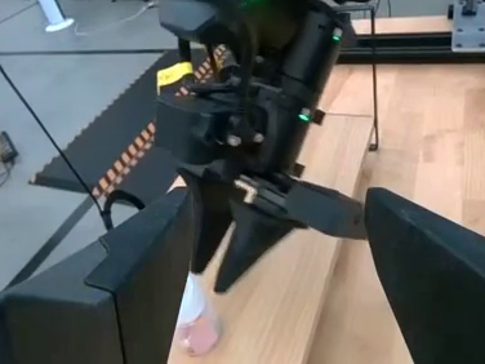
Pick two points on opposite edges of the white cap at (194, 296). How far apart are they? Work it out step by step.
Real size ≈ 2.7 cm
Endpoints: (189, 323), (197, 282)
Size in the image = √((197 − 189)² + (323 − 282)²) = 42 px
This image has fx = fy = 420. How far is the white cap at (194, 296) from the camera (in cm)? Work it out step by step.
Depth = focal length × real size / size in the image = 420 × 2.7 / 42 = 27.0 cm
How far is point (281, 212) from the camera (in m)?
0.245
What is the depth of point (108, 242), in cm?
7.3
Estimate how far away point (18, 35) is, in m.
4.294
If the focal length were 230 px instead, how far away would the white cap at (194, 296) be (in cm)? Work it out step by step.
Depth = focal length × real size / size in the image = 230 × 2.7 / 42 = 14.8 cm
